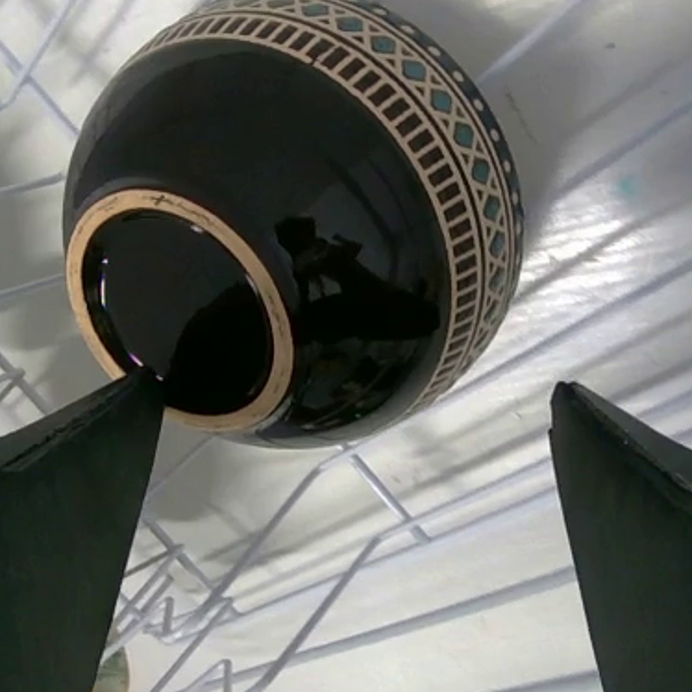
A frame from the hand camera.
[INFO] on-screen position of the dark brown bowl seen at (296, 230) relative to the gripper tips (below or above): above
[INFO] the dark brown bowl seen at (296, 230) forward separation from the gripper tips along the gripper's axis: 0.4 inches
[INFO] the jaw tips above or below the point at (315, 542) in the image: above
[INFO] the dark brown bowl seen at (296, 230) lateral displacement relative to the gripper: 0.4 inches to the left
